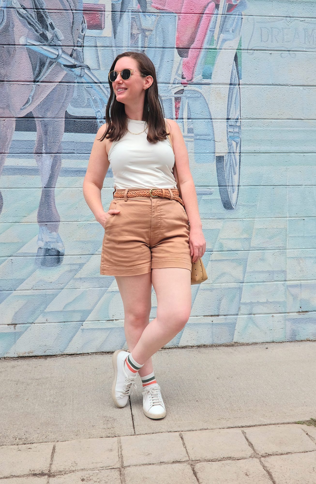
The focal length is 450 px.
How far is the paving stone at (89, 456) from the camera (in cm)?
215.4
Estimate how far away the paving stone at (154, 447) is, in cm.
219.3
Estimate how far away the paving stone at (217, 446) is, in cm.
223.0
